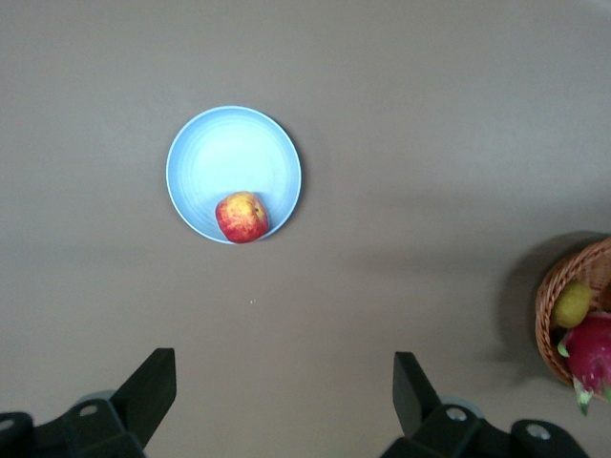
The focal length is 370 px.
### Looking at the apple at x=241, y=214, how wide is it?
6.9 centimetres

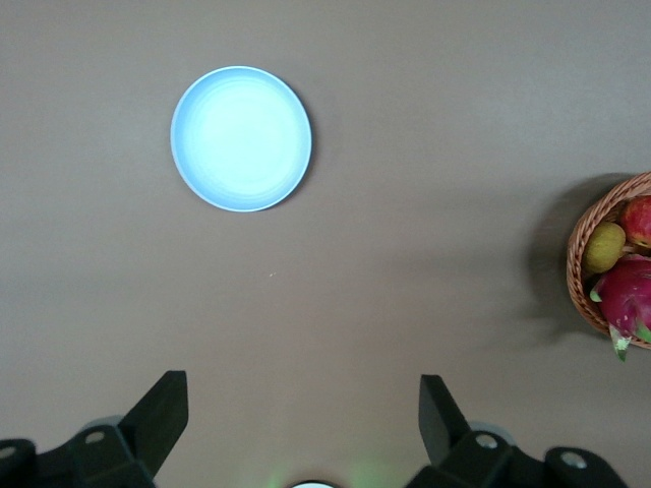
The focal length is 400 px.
### Looking at the yellow-green fruit at x=602, y=253, how wide is it?
4.5 centimetres

